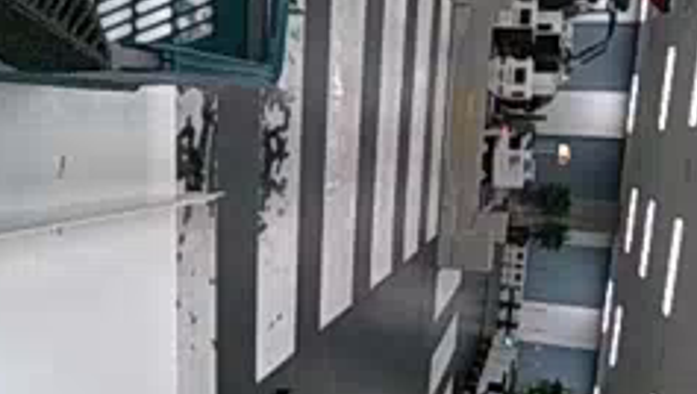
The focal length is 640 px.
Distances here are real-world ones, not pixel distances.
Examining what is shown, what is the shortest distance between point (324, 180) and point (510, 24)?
6342 mm

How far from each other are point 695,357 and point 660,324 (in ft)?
6.17

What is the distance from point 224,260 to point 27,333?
1833 millimetres

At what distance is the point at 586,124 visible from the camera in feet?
43.88

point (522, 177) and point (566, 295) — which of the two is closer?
point (522, 177)

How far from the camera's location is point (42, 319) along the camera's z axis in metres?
0.42

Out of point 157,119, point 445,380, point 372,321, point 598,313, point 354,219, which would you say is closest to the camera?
point 157,119

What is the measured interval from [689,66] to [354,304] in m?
6.76

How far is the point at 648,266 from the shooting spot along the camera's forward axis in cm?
958.4

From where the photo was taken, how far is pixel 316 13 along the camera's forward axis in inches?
113.85

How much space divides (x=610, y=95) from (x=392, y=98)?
33.995ft

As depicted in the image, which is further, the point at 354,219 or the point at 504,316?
the point at 504,316

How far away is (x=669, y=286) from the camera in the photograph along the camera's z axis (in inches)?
309.39

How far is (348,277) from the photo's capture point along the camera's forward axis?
11.969 ft

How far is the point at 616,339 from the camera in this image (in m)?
11.46

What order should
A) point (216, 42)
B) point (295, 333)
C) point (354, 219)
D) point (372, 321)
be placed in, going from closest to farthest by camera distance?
point (216, 42) → point (295, 333) → point (354, 219) → point (372, 321)

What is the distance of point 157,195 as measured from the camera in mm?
518

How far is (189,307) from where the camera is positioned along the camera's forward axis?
2.01 m

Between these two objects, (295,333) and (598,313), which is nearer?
(295,333)

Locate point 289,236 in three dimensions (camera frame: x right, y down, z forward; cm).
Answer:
(-25.6, 17.7, 277.2)

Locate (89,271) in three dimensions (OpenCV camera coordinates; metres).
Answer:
(-0.189, 0.055, 0.460)

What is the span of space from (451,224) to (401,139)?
224.9 centimetres

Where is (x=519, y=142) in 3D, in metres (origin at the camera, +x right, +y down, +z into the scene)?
(2.420, -0.757, 9.170)
